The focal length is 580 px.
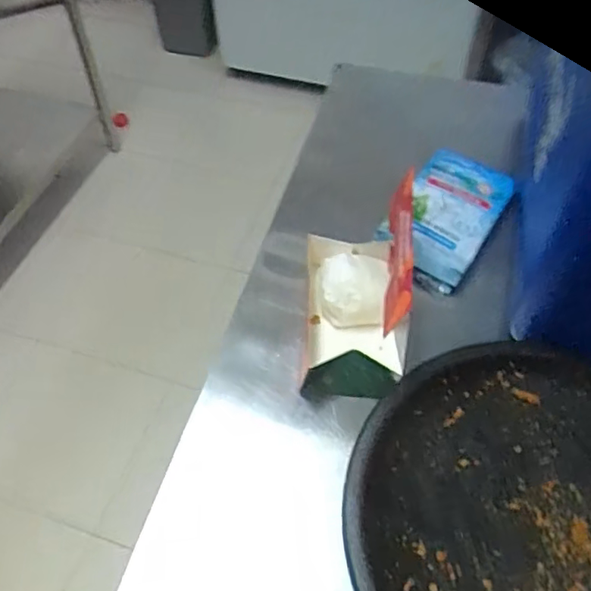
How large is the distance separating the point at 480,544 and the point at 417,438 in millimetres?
102

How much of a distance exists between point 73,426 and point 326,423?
3.969 feet

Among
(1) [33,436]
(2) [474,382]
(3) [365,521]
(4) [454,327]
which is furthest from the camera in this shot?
(1) [33,436]

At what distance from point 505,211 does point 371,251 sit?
0.187 metres

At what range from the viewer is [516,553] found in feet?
1.633

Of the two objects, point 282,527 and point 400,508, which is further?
point 282,527

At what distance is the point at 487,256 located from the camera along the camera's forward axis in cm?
69.3

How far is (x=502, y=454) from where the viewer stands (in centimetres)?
54.6

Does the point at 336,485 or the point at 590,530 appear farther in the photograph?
the point at 336,485

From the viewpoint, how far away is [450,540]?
0.497m

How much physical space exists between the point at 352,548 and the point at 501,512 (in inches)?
5.76

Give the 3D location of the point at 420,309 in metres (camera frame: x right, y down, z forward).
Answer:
(0.148, 0.017, 0.687)

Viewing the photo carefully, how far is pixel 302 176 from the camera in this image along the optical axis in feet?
3.426

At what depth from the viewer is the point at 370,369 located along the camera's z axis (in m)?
0.588

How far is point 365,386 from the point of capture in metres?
0.595

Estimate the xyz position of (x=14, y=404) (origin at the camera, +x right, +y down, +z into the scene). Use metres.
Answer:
(-0.780, 0.303, 1.608)

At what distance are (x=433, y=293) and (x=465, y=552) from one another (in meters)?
0.295

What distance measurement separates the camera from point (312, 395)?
2.004 ft

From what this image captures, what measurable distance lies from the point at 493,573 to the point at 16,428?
146.6cm

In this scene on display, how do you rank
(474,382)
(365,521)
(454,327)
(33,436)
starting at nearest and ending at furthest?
(365,521)
(474,382)
(454,327)
(33,436)

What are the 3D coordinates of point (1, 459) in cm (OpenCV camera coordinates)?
(-80.8, 45.0, 159.3)

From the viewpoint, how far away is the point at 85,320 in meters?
1.616

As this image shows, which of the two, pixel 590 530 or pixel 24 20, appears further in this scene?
pixel 24 20
